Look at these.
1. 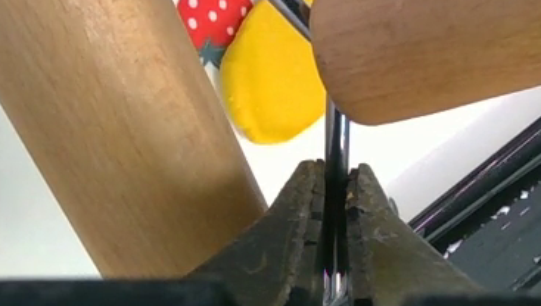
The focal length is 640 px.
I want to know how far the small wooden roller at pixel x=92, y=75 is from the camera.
Roughly 11.7 cm.
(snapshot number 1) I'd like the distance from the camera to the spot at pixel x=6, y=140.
Somewhere near 23.6 cm.
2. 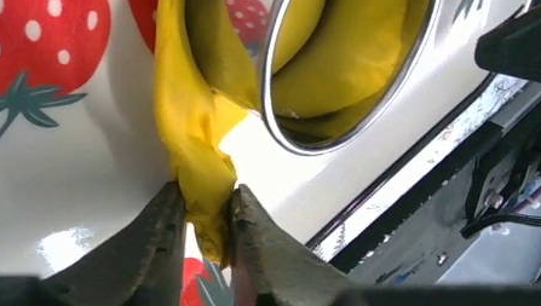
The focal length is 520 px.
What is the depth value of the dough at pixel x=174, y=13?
About 11.1 cm.
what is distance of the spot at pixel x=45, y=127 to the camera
10.8 cm, roughly.
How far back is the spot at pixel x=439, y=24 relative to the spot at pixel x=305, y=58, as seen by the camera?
It's 6.8 cm farther away.
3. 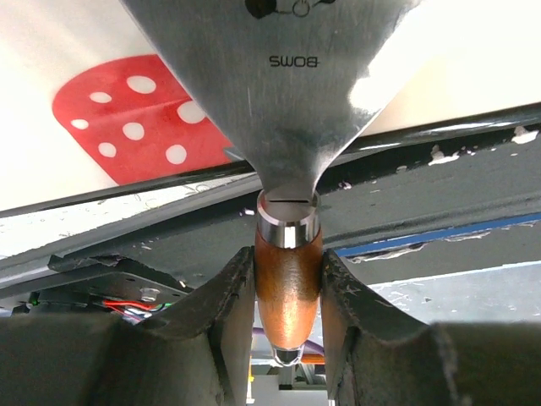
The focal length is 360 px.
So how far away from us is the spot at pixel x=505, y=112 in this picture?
10.8 cm from the camera.
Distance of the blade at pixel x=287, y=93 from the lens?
8.6 cm or so.
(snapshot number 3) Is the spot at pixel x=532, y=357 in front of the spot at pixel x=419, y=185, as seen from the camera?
yes
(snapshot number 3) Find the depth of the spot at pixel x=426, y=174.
Its depth is about 13.8 cm.
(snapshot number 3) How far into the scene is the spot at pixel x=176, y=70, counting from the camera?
The camera is 8.4 cm from the spot at pixel x=176, y=70.
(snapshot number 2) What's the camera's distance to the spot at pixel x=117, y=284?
The depth is 7.6 cm.
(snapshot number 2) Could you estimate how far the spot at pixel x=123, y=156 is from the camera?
Estimated at 12.9 cm.
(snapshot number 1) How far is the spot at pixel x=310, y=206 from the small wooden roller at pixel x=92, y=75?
About 4.5 cm, straight-line.
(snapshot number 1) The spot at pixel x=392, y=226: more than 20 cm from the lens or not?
no
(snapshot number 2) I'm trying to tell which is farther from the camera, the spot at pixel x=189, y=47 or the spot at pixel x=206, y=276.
The more distant is the spot at pixel x=206, y=276.
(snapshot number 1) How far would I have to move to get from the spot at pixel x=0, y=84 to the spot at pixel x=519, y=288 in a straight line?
I'd say 28.5 cm.
